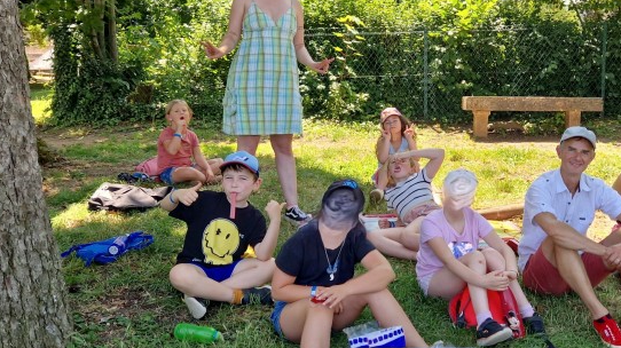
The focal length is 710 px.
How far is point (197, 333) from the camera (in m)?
3.574
